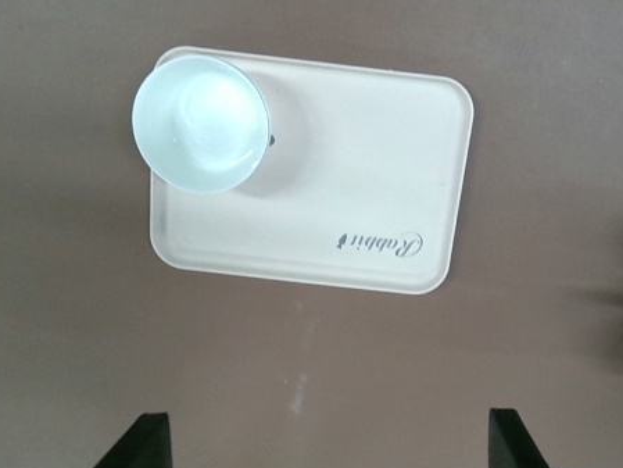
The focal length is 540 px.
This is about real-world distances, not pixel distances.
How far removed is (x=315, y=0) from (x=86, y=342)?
43.7 cm

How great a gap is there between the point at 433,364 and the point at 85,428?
1.339 ft

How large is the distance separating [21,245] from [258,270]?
0.822 feet

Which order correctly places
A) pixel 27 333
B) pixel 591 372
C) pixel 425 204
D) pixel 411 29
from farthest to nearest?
1. pixel 27 333
2. pixel 591 372
3. pixel 425 204
4. pixel 411 29

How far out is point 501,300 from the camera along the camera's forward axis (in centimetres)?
55.8

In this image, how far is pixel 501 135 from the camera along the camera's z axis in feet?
1.67

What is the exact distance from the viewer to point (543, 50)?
0.48 m

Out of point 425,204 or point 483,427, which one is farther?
point 483,427

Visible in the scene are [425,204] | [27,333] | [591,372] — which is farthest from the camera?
[27,333]

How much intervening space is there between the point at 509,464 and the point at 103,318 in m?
0.56

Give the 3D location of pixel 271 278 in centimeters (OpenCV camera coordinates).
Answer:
(-4.1, 4.6, 57.5)

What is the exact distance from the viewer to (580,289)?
1.790 ft

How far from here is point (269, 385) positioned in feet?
2.02

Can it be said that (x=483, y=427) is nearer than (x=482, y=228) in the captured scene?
No

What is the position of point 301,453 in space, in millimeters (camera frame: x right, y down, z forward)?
(-10, 255, 636)

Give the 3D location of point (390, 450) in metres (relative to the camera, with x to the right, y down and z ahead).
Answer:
(0.092, 0.251, 0.624)

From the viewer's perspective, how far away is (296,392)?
0.61m

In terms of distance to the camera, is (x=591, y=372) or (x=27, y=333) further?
(x=27, y=333)

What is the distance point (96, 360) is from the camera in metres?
0.63

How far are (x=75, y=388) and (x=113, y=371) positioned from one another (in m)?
0.05

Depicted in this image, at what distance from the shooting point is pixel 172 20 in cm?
51.1

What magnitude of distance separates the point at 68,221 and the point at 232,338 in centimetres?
20.9

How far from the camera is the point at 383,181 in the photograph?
0.53 m
